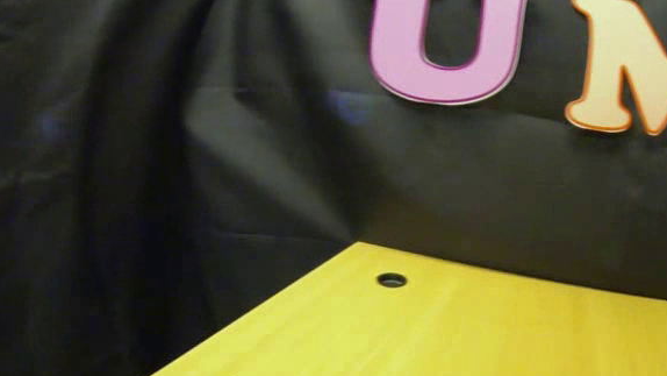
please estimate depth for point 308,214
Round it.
70 cm.

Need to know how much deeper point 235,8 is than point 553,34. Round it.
21 cm.

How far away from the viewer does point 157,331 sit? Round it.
75 cm.

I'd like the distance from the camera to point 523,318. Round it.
47 cm.

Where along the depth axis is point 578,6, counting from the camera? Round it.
47 cm.

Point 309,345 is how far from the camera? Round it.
42 cm.

